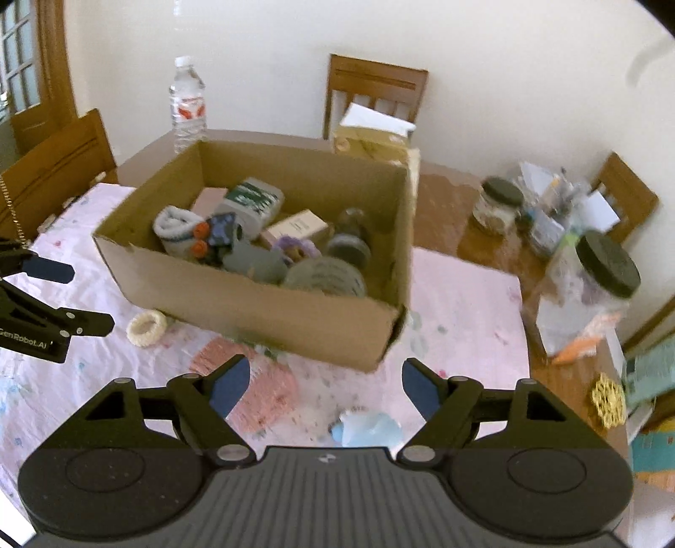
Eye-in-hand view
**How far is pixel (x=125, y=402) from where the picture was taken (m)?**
Around 0.067 metres.

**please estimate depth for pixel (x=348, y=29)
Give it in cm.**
Around 90.1 centimetres.

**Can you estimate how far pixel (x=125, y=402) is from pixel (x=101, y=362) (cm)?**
Around 27.3 centimetres.

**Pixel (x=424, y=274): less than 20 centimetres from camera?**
No.

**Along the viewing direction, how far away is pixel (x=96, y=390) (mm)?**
Around 243 millimetres.

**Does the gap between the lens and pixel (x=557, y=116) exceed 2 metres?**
No.

